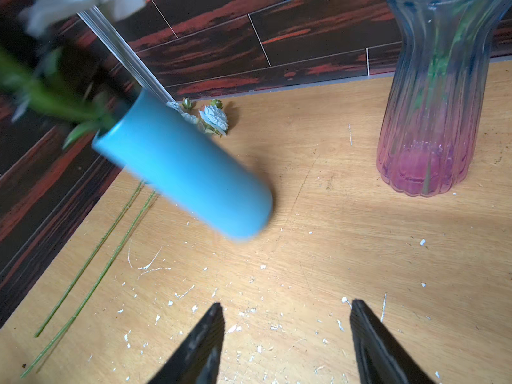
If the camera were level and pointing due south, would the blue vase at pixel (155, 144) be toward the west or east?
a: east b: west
a
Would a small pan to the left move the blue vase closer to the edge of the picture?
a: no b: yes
a
